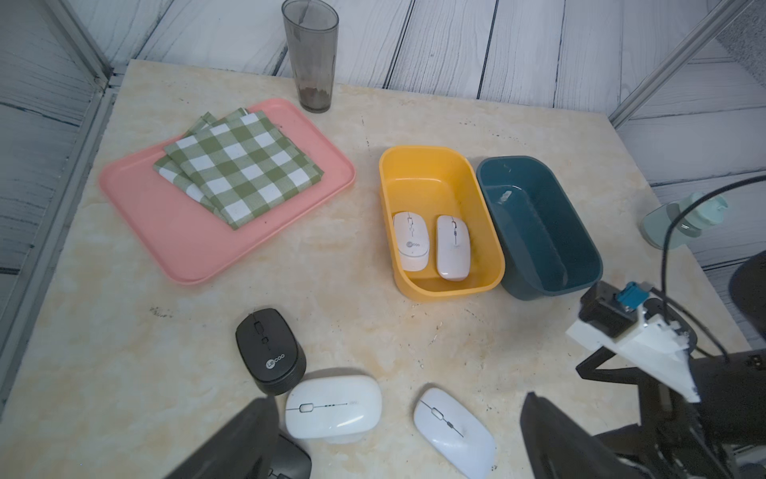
Question: Is the glossy white mouse at (333,406) sitting left or right of the fingertips?
Answer: left

Question: Along the approach direction, how far is the glossy white mouse at (333,406) past the fingertips, in metres? Digits only.
Answer: 0.136

Question: Up-down offset from the TCP line to the glossy white mouse at (333,406), per the wrist camera, in metres? Digits only. Count down as positive.
Answer: 0.198

